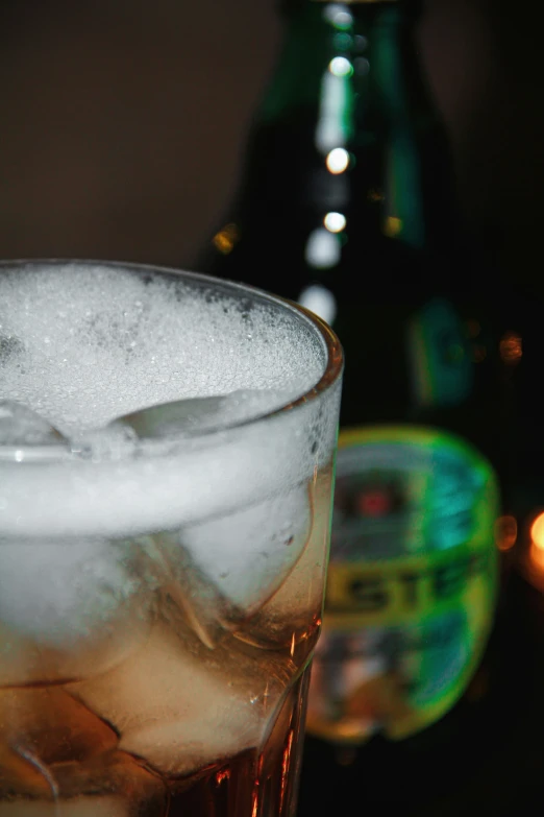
Need to know how long the bottle label located at (404, 583) is before moving on.
~0.086 meters.
Need depth of the bottle label located at (404, 583) from the camera.
~0.422 meters.
Give me the depth of the ice cube located at (189, 699).
~0.261 meters.
Quick check: the ice cube located at (189, 699) wider than 0.07 meters?
No.
